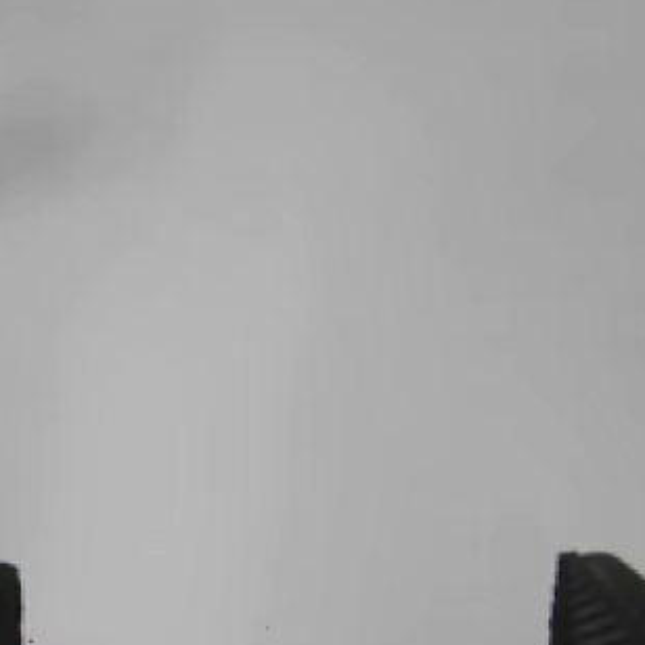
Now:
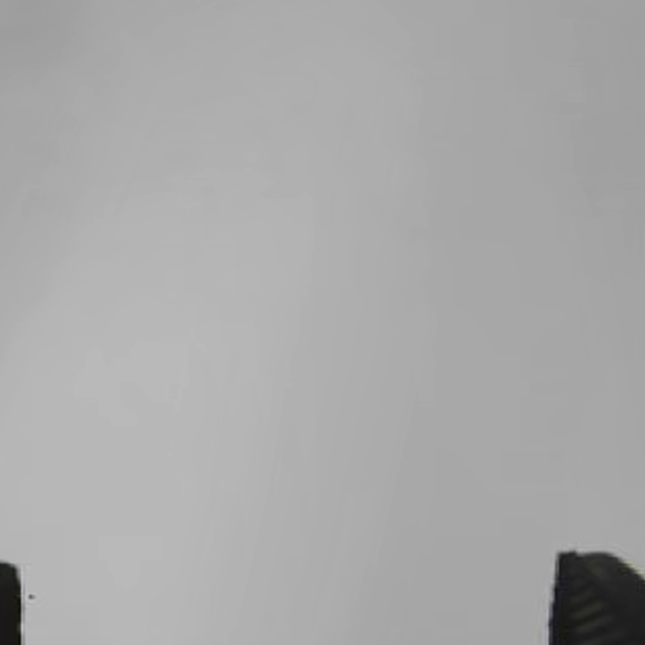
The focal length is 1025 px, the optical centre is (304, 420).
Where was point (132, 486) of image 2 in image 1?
[125, 524]
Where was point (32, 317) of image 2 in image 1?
[11, 384]
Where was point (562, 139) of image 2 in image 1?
[493, 174]
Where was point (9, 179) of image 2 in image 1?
out of view
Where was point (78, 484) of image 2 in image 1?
[71, 529]
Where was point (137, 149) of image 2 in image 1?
[96, 229]
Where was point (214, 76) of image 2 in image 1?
[161, 161]
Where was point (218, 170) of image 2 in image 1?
[175, 238]
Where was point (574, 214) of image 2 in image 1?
[517, 235]
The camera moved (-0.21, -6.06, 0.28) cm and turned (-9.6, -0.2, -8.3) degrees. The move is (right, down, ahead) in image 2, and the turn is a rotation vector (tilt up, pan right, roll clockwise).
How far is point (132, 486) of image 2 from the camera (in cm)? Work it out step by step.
In image 1: (125, 524)
Lens distortion: small
Without the rotation = (125, 524) rotated by (9.6, 0.2, 8.3) degrees = (128, 326)
Shift in y = 326 - 486 = -160 px
Pixels from centre = 326 - 420 = -94 px
Depth = (focal length * move down - pixels from centre * move ahead) / shift = (1025 * (-6.06) - (-94) * 0.28) / (-160) = (-6211.5 - (-26.32)) / (-160) = -6185.18 / (-160) = 38.7 cm
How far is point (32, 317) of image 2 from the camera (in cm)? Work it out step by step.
In image 1: (11, 384)
Lens distortion: small
Without the rotation = (11, 384) rotated by (9.6, 0.2, 8.3) degrees = (29, 167)
Shift in y = 167 - 317 = -150 px
Pixels from centre = 167 - 420 = -253 px
Depth = (focal length * move down - pixels from centre * move ahead) / shift = (1025 * (-6.06) - (-253) * 0.28) / (-150) = (-6211.5 - (-70.84)) / (-150) = -6140.66 / (-150) = 40.9 cm
